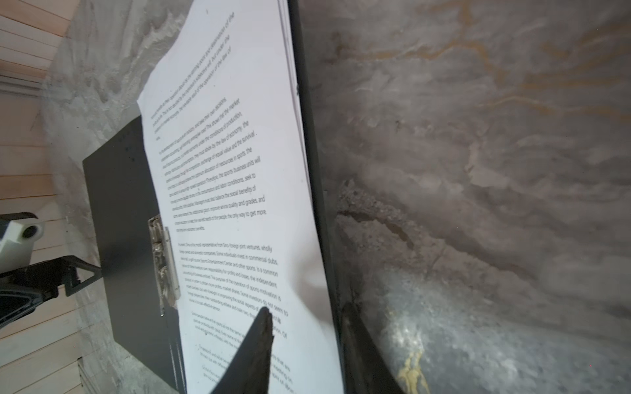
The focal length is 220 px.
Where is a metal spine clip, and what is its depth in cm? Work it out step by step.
Pixel: (167, 282)
Opposite edges: (158, 215), (170, 306)
Apparent span = √((170 − 158)² + (306 − 215)²) = 92 px
Physical span ≈ 8.9 cm
Distance = focal length × physical span ÷ apparent span = 220 × 8.9 ÷ 92 = 21.3 cm
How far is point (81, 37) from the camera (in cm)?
33.6
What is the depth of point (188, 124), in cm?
16.1
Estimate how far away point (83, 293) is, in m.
0.52
